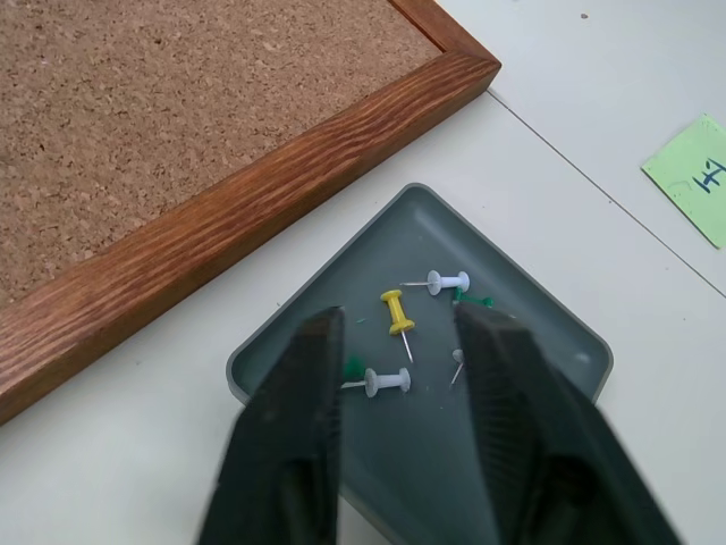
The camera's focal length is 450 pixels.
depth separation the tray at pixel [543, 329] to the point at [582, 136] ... 5.4 cm
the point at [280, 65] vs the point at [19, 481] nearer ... the point at [19, 481]
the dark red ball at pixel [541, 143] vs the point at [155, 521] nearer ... not in view
